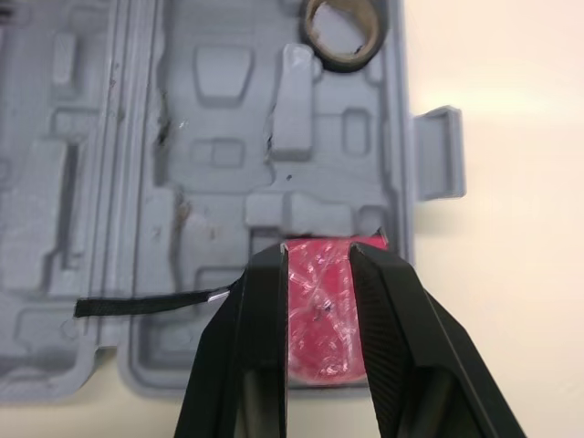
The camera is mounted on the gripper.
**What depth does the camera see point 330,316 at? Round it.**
14 cm

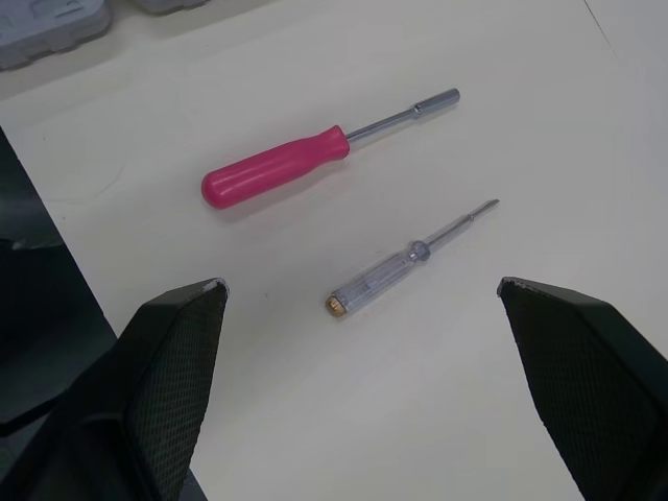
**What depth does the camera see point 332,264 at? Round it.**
25 cm

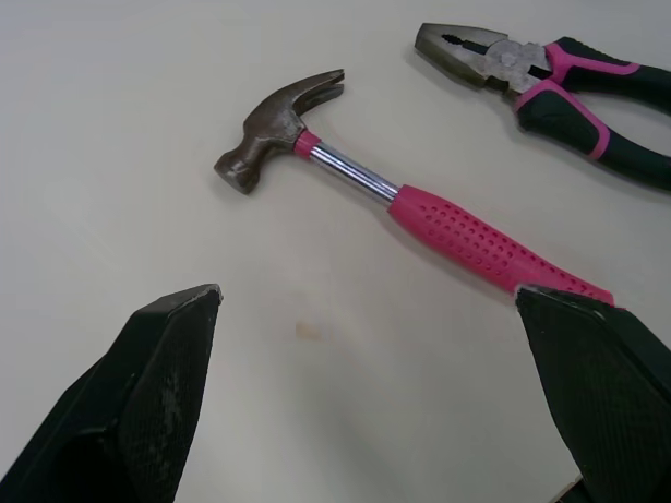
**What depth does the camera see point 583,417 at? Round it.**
8 cm

